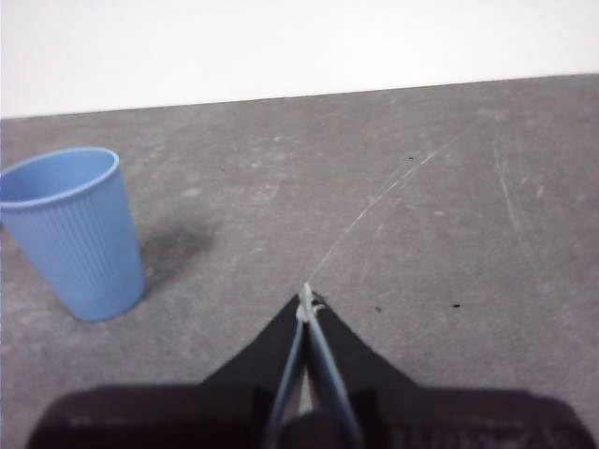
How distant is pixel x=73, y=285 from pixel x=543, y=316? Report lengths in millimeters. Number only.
309

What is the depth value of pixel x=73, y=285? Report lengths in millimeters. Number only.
285

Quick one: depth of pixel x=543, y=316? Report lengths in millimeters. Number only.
272

